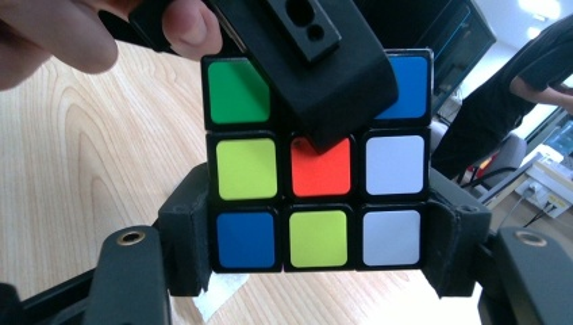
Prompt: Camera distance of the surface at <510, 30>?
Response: Approximately 3551 millimetres.

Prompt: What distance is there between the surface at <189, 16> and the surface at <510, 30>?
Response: Approximately 4691 millimetres.

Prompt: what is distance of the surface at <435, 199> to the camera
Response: Approximately 75 millimetres.

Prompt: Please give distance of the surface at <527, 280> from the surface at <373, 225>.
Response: Approximately 32 millimetres.

